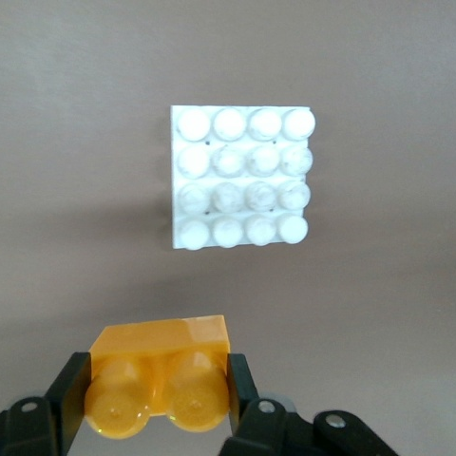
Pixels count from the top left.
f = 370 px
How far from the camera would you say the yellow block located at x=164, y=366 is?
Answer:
5.9 inches.
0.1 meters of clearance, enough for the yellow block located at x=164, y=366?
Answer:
Yes.
